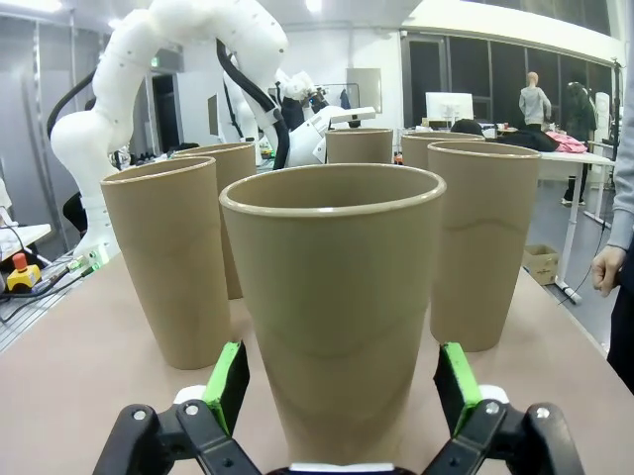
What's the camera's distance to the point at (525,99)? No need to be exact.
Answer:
455 centimetres
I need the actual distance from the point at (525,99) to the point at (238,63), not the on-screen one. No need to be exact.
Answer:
559 centimetres
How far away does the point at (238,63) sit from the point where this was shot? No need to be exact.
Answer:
63 centimetres
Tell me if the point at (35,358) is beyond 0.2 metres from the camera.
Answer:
yes
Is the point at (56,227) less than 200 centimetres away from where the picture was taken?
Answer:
no
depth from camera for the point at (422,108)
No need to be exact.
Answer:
566 centimetres
